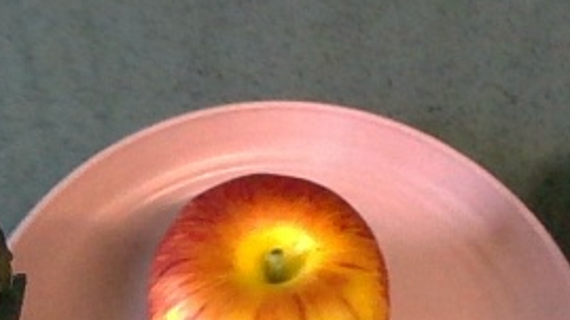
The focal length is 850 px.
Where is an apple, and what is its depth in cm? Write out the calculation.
Position in the image: (265, 291)
Endpoints: (149, 310), (388, 310)
Apparent span = 388 - 149 = 239 px
Physical span ~ 6.5 cm
Distance from the camera = focal length * physical span / apparent span = 850 * 6.5 / 239 = 23.1 cm
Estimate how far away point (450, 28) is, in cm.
39.7
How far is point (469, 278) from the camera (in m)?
0.290
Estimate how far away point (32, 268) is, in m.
0.274
